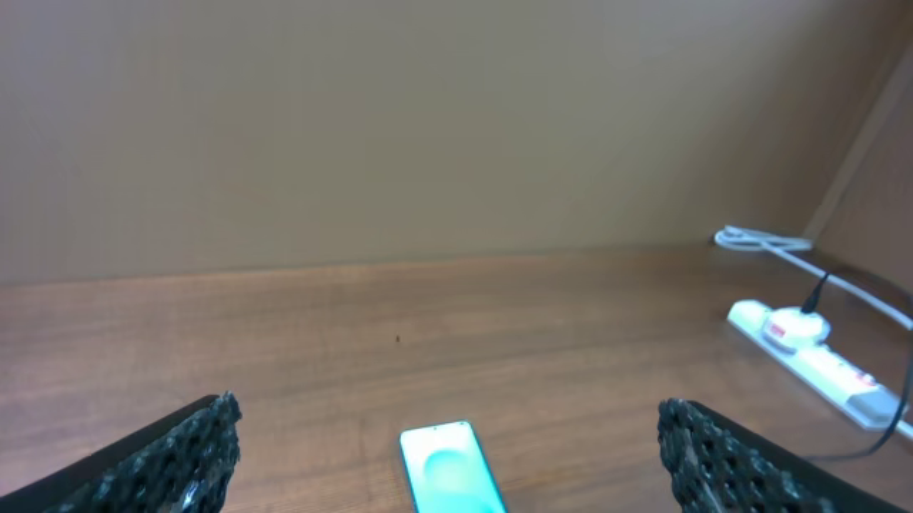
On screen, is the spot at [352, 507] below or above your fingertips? Below.
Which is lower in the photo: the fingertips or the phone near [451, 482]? The phone near [451, 482].
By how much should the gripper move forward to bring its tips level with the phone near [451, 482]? 188mm.
